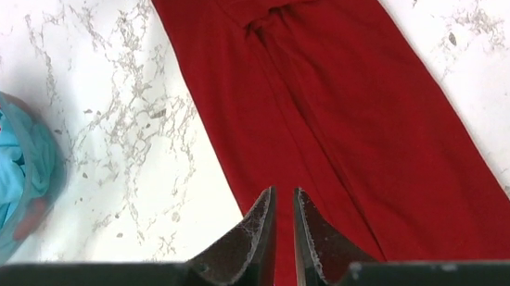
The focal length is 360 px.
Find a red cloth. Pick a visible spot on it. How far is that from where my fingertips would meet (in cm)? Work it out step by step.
Where the fingertips would meet: pixel (283, 198), depth ≈ 14.9 cm
Red cloth: pixel (315, 98), depth ≈ 38.8 cm
Ahead = object depth - fingertip depth = 38.8 - 14.9 = 23.9 cm
Right of the fingertips ≈ 3.1 cm
Down from the fingertips ≈ -7.4 cm
Distance = √(ahead² + right² + down²) = √(23.9² + 3.1² + (-7.4)²) = 25.2 cm
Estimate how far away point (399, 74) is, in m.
0.360
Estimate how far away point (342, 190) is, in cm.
37.2
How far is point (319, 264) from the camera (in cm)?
7.6
